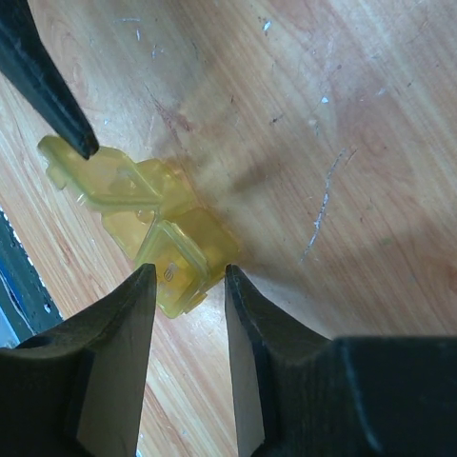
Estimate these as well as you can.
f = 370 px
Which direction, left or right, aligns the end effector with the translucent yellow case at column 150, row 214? Left.
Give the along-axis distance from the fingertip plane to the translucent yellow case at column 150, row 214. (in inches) The translucent yellow case at column 150, row 214: 0.6 inches.
